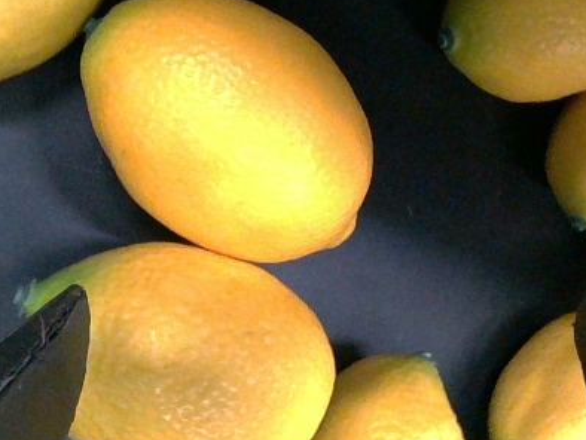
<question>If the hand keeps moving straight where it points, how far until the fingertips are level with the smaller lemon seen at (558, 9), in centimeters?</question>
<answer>11.5 centimeters</answer>
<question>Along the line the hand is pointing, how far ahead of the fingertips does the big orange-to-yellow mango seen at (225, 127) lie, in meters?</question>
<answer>0.049 meters</answer>
